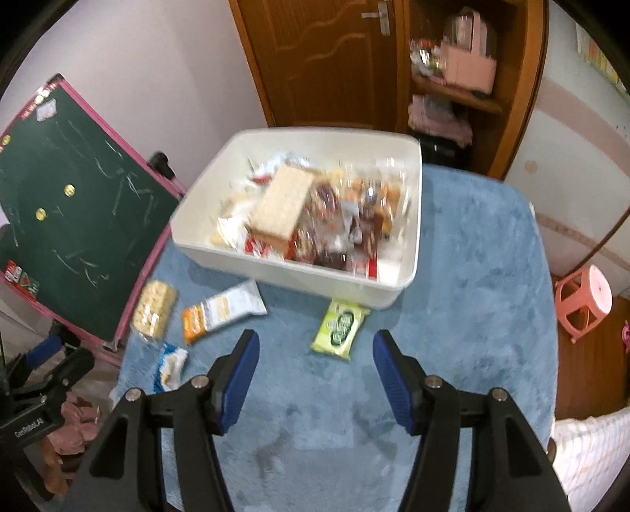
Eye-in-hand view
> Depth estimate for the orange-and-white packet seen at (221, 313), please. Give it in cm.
roughly 29cm
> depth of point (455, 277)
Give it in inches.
roughly 11in
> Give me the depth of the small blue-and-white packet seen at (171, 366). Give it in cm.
roughly 26cm
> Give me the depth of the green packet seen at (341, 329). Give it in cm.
roughly 26cm
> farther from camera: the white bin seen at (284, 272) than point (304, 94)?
no
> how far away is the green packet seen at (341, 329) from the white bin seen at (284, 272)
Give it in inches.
roughly 4in
